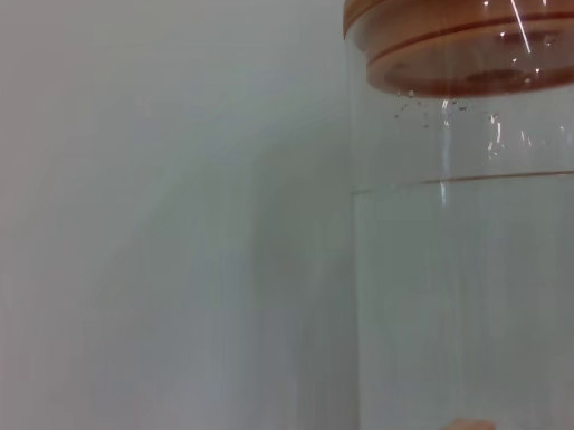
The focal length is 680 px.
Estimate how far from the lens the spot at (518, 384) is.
25.6 cm.
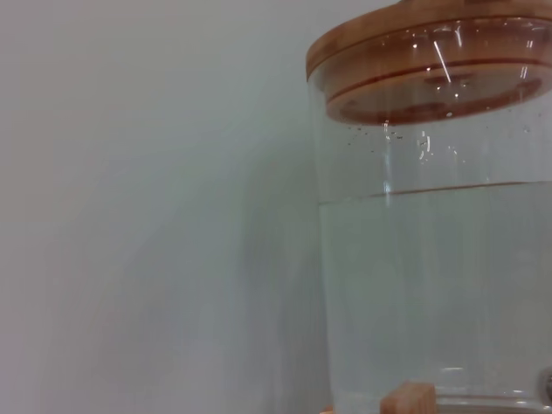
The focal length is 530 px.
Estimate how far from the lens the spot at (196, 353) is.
38.2 cm.
